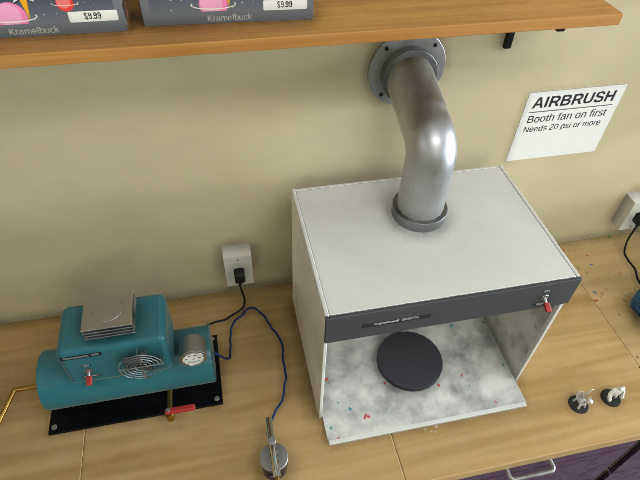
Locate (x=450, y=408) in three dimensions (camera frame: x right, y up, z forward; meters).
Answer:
(0.318, -0.411, 1.280)

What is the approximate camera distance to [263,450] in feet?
3.77

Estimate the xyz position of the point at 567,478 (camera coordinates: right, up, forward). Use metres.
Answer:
(0.717, -0.691, 1.522)

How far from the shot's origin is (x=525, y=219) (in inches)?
45.35

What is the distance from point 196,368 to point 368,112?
0.70 meters

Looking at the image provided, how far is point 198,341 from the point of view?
1.16 metres

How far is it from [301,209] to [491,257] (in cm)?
41.2

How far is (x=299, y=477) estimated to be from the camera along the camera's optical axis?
45.88 inches

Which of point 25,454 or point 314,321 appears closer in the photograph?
point 314,321

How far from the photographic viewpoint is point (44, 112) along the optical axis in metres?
1.02

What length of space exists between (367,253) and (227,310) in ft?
1.85

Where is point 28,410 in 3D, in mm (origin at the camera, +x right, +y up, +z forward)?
(-696, -407, 1253)

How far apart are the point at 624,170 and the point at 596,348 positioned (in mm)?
516

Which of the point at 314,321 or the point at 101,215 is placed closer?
the point at 314,321

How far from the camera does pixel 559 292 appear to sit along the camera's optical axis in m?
1.05

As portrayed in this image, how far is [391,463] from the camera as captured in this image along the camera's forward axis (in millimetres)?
1192

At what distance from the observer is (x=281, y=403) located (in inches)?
50.36

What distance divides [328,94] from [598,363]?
99.6 cm

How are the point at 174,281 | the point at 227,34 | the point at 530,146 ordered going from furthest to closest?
the point at 174,281 → the point at 530,146 → the point at 227,34

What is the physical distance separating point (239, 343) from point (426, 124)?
0.76 metres

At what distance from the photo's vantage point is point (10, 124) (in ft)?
3.35

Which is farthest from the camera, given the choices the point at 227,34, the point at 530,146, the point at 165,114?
the point at 530,146

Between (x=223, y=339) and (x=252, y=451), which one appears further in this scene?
(x=223, y=339)
